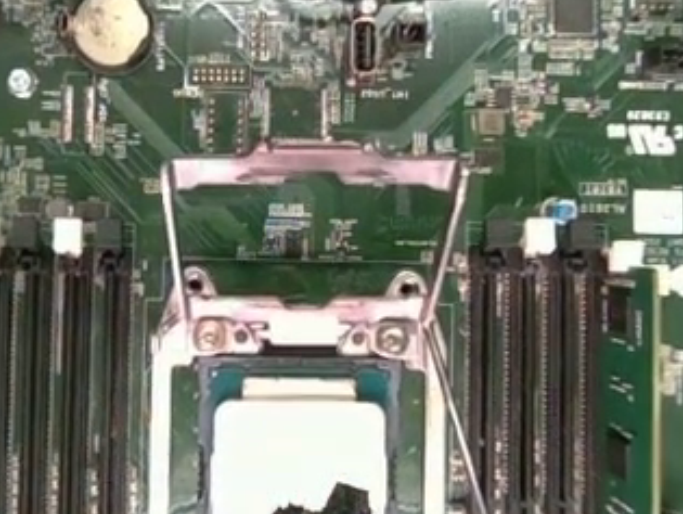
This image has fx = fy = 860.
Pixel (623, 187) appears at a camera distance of 9 inches.
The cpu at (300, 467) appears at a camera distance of 9 inches.
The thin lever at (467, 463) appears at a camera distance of 9 inches.
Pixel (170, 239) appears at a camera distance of 9 inches.
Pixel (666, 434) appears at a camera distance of 9 inches.
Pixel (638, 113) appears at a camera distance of 9 inches.
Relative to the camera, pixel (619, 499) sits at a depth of 9 inches.
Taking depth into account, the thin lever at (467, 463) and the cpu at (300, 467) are 2 inches apart.
